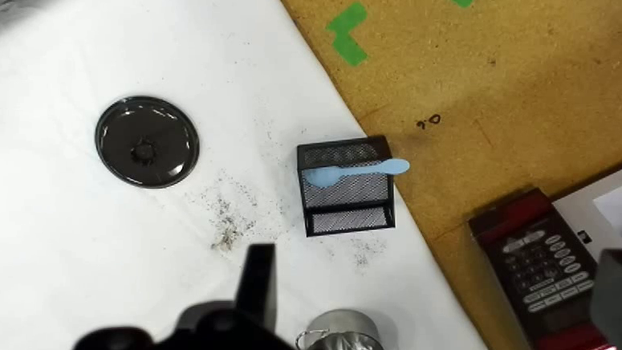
[INFO] depth to the control panel @ x=542, y=273: 64 centimeters
[INFO] distance camera to the spot at x=189, y=246: 82 centimeters
[INFO] the spot at x=440, y=327 z-depth: 91 centimeters
[INFO] sensor-to-spot at x=279, y=104 distance: 72 centimeters
[INFO] the spot at x=469, y=271 observed depth: 85 centimeters
